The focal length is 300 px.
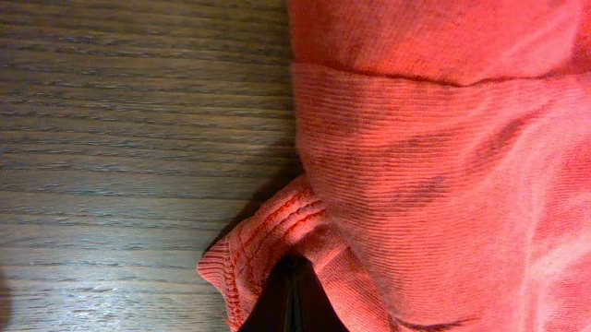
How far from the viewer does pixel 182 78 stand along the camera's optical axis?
7.8cm

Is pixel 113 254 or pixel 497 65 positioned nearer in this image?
pixel 497 65

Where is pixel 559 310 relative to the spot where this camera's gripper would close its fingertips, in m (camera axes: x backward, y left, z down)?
(-0.011, -0.095, 0.018)

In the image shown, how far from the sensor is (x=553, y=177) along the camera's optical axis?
89 mm

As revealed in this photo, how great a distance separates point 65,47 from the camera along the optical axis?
0.239ft

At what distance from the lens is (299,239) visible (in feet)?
0.29

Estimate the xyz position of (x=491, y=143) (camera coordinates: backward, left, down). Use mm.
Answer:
(-75, -49, -6)

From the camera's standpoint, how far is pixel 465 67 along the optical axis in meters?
0.07

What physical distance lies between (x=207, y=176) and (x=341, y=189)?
3.9 centimetres

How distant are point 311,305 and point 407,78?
54mm

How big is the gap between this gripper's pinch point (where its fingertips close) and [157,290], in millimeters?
45

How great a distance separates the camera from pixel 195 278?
0.321ft

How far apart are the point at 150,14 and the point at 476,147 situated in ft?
0.28

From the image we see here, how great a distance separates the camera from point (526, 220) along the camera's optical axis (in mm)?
87

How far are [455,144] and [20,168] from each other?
0.11 metres

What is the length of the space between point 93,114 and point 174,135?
2.1 centimetres

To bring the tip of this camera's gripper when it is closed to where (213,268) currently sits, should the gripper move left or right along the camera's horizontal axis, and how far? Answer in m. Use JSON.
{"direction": "left", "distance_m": 0.025}

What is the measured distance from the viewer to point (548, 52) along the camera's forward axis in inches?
2.96

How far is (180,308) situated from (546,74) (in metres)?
0.13

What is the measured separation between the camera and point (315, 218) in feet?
0.29

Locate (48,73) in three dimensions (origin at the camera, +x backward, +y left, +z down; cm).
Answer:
(-7.4, 6.2, -2.3)

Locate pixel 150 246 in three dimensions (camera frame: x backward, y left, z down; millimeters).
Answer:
(-92, 45, 25)
